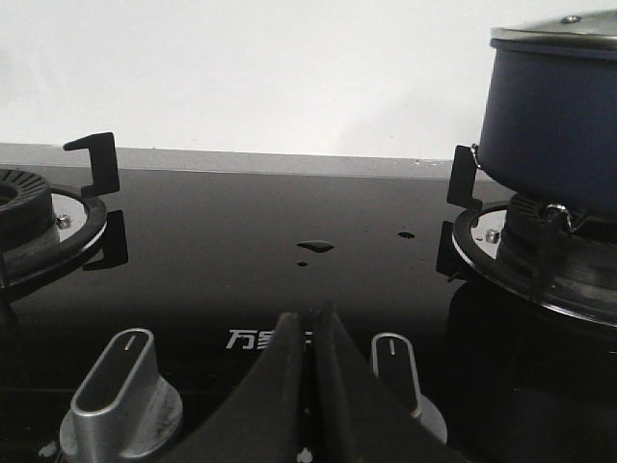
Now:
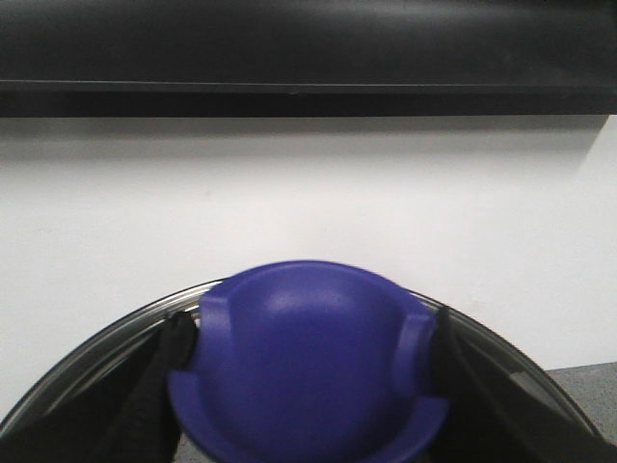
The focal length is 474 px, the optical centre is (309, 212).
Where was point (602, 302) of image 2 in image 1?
out of view
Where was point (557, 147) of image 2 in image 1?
out of view
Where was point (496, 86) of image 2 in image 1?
out of view
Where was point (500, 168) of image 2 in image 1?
out of view
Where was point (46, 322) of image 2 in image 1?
[211, 48]
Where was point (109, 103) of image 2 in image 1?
out of view
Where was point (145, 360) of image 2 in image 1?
on the gripper
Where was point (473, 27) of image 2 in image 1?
out of view
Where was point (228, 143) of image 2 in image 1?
out of view
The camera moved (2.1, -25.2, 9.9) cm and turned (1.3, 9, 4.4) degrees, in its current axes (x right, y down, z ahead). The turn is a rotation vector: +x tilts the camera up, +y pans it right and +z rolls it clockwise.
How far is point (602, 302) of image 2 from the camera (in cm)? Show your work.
Same point in image 1: out of view, so can't triangulate
Depth ≈ 51.4 cm
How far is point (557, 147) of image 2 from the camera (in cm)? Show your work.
Same point in image 1: out of view, so can't triangulate
Depth ≈ 44.1 cm
